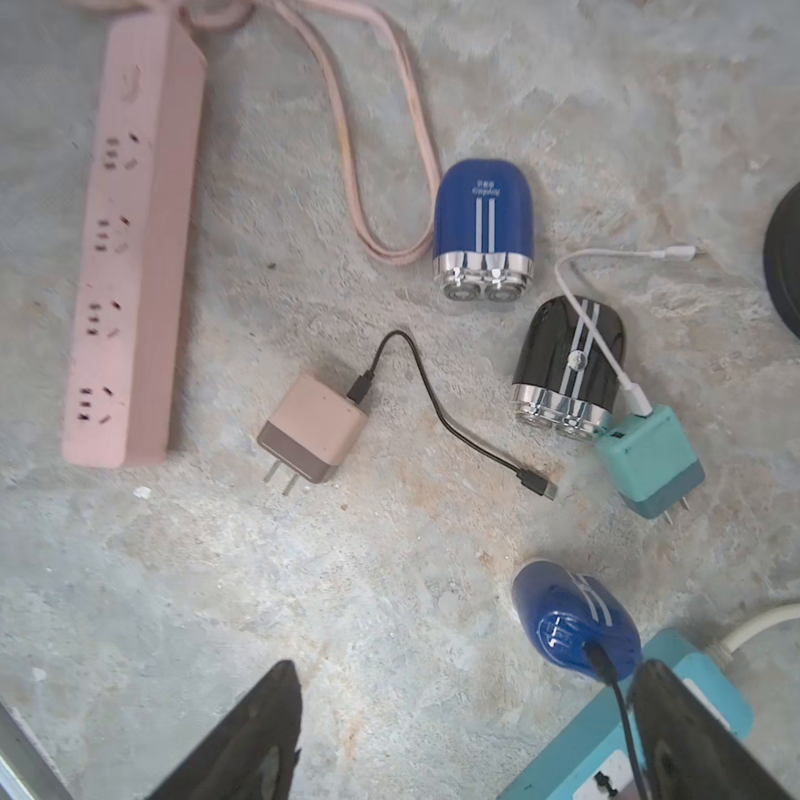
Q1. On which side, left or right, of the fingers is the teal charger at (x=649, y=462)?
A1. Right

Q2. How far left or right should I steer the arm to line up with the pink power strip at (x=130, y=262)?
A2. 7.0in to the left

Q3. What three-part shift, in the hand's frame, reaches the black shaver at (x=570, y=359)?
A3. 2.1in to the right; 0.4in up; 6.6in forward

Q4. Estimate depth: the blue electric shaver at (x=579, y=625).
A4. 7.7in

Q5. Sideways move to line up with the loose pink charger at (x=312, y=429), please.
A5. 3.3in to the left

Q6. Where does the blue electric shaver at (x=579, y=625) sit laterally compared with the fingertips?
A6. 1.9in to the right

Q7. Q: Based on the wrist camera image, which vertical direction must the end effector shift to point directly at the pink power strip at (x=130, y=262)?
A7. Up

